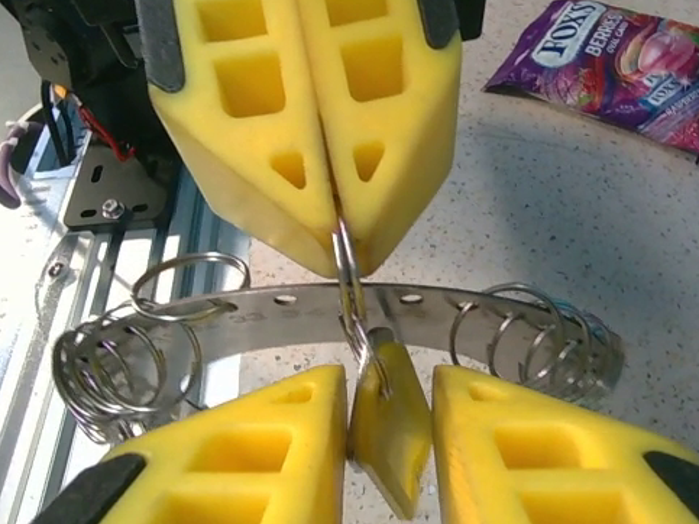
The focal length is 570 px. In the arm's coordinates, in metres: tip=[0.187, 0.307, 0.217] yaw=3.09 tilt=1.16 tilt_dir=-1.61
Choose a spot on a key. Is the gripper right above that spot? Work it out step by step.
Key: at (390, 439)
Where the gripper would land: (390, 397)
Error right in the picture ~ 0.000 m
Error up in the picture ~ -0.006 m
Picture right, in the arm's axes = (cos(yaw), sin(yaw)) = (cos(3.09), sin(3.09)) = (-0.999, 0.052)
Picture up, in the arm's axes = (-sin(yaw), cos(yaw)) = (-0.052, -0.999)
Move = error right * picture right + error up * picture up = 0.000 * (-0.999, 0.052) + (-0.006) * (-0.052, -0.999) = (0.000, 0.006) m
Goal = tip + move = (0.187, 0.307) + (0.000, 0.006) = (0.187, 0.313) m
Length of the move = sqrt(0.000**2 + 0.006**2) = 0.006 m
Lined up (within 0.02 m)? 0.006 < 0.02, so yes
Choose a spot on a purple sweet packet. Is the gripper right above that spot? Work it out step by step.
Purple sweet packet: at (625, 70)
Where the gripper would land: (390, 397)
Error right in the picture ~ 0.165 m
Error up in the picture ~ 0.287 m
Picture right, in the arm's axes = (cos(yaw), sin(yaw)) = (cos(3.09), sin(3.09)) = (-0.999, 0.052)
Picture up, in the arm's axes = (-sin(yaw), cos(yaw)) = (-0.052, -0.999)
Move = error right * picture right + error up * picture up = 0.165 * (-0.999, 0.052) + 0.287 * (-0.052, -0.999) = (-0.180, -0.278) m
Goal = tip + move = (0.187, 0.307) + (-0.180, -0.278) = (0.007, 0.029) m
Length of the move = sqrt((-0.180)**2 + (-0.278)**2) = 0.331 m
Lined up (within 0.02 m)? 0.331 >= 0.02, so no
